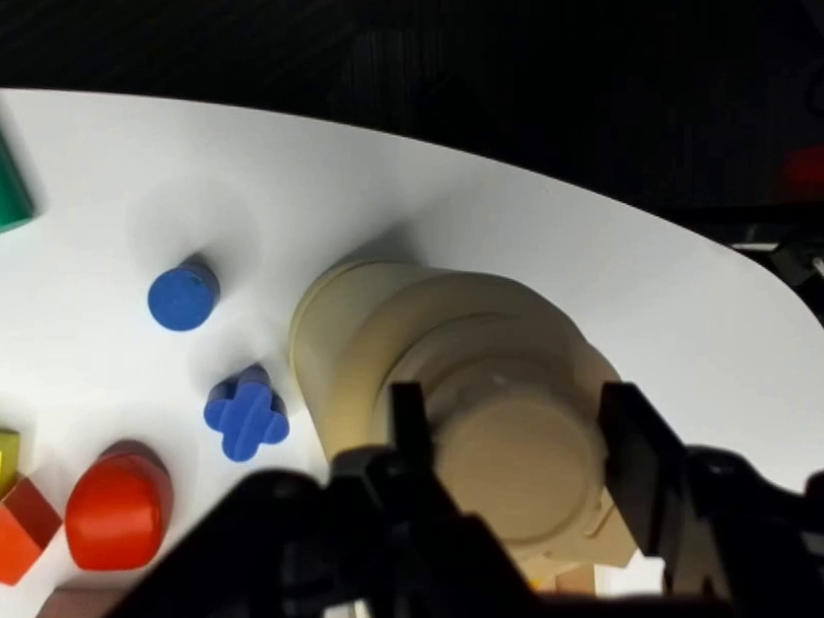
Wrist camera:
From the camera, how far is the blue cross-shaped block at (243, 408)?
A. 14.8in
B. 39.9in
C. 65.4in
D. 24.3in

A.

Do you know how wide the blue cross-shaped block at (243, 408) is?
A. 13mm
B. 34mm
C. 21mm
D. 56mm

B.

